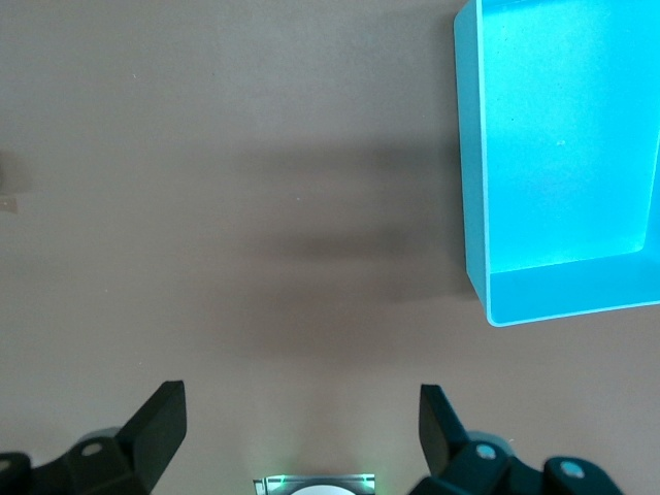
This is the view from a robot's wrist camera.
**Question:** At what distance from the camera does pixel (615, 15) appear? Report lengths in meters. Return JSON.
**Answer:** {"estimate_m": 0.41}

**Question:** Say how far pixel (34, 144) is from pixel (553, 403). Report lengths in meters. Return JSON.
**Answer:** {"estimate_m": 0.77}

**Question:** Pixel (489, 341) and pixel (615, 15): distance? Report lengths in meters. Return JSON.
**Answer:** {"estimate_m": 0.40}

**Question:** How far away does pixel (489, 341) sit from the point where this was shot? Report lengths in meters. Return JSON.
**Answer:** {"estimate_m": 0.55}

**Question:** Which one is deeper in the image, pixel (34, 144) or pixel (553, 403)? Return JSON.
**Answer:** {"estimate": "pixel (553, 403)"}

